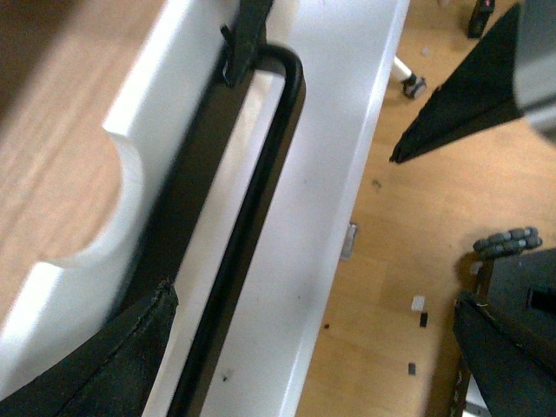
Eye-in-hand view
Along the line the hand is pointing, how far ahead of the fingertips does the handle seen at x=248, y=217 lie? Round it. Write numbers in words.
Three centimetres.
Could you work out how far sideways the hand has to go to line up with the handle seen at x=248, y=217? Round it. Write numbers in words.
Two centimetres left.
